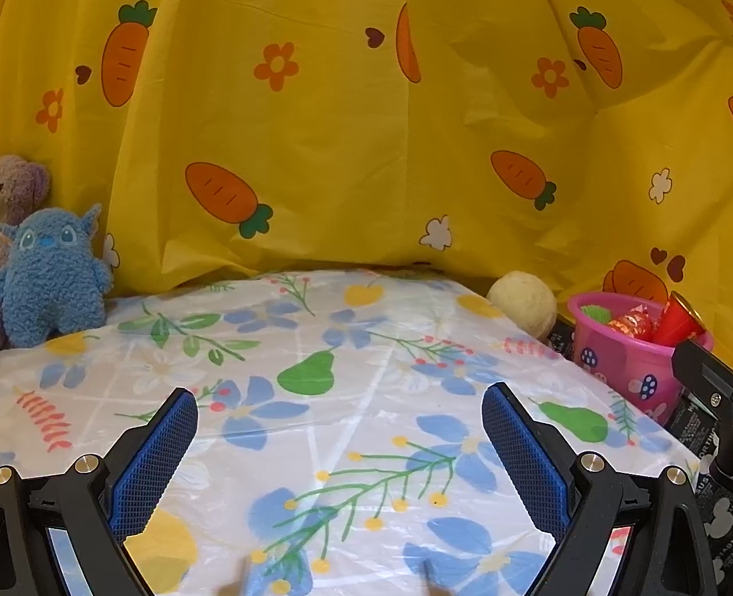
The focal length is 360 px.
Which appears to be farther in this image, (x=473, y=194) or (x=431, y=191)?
(x=473, y=194)

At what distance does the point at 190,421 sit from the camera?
0.099 m

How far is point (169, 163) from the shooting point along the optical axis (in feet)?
1.387

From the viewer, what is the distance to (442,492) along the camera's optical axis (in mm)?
230

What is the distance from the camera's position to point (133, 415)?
0.858ft

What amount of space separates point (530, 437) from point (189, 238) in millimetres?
540

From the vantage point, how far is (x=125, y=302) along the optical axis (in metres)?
0.448

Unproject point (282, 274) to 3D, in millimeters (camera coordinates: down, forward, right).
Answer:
(-38, 564, -137)

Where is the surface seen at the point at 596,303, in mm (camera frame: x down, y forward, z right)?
(10, 479, 371)

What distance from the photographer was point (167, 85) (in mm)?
348

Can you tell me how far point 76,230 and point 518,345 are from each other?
64.7 cm

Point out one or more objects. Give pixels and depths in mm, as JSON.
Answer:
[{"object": "floral table cover", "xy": [345, 388], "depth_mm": 348}, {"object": "blue plush toy", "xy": [50, 278], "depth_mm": 321}]

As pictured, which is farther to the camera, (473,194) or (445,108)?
(473,194)

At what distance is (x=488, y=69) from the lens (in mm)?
535

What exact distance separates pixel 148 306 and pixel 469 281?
565 mm

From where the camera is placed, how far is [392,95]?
43.1 cm

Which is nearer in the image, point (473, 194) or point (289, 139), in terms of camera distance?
point (289, 139)

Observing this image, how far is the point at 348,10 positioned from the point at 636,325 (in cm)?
56.6
